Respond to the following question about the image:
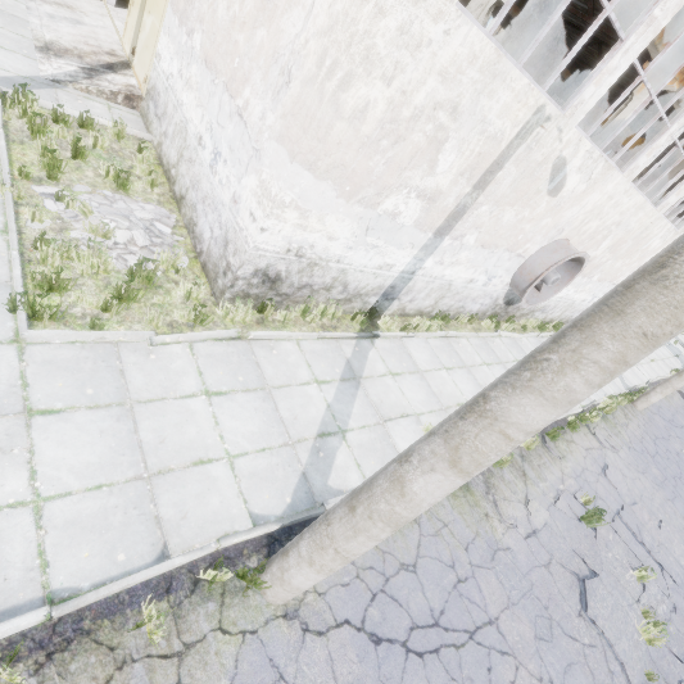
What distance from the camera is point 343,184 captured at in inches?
245

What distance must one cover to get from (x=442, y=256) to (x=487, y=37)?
14.2 ft

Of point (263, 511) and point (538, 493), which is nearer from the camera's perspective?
point (263, 511)

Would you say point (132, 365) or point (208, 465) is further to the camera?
point (132, 365)

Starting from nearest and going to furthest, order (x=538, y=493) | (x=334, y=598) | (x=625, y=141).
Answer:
(x=334, y=598) → (x=538, y=493) → (x=625, y=141)

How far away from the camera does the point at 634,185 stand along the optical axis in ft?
35.4

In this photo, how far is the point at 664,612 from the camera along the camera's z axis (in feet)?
27.0

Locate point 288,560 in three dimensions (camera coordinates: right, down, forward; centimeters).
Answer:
(-54, 226, 430)

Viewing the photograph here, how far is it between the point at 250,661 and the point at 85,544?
201 cm

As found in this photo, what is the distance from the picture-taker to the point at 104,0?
1262 centimetres

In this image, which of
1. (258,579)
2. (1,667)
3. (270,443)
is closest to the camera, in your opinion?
(1,667)

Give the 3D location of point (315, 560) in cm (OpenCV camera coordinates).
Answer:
(-25, 210, 399)

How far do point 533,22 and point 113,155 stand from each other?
91.6ft

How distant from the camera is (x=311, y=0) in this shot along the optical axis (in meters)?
5.22

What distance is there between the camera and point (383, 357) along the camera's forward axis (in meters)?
8.91

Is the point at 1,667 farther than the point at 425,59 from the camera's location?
No

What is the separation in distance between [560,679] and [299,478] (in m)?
4.87

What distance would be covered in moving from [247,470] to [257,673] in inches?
84.6

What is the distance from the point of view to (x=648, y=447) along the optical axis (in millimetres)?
13850

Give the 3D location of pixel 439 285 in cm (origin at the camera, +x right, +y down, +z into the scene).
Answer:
(245, -141, 1011)

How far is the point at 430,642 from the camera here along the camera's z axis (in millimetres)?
5288

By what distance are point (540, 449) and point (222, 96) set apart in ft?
33.2

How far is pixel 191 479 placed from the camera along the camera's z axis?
16.7ft
